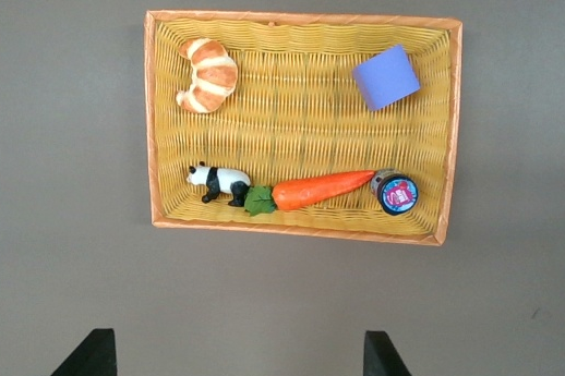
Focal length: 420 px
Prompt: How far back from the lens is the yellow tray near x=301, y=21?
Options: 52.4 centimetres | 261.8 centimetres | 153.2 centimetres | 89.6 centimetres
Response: 52.4 centimetres

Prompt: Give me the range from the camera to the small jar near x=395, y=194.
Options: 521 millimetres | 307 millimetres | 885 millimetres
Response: 521 millimetres

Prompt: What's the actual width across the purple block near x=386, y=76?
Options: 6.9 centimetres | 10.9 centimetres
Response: 6.9 centimetres

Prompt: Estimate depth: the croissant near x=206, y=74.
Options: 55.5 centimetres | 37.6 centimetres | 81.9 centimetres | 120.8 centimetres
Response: 55.5 centimetres

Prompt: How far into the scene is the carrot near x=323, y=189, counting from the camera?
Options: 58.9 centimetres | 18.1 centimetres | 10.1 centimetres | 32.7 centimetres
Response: 58.9 centimetres

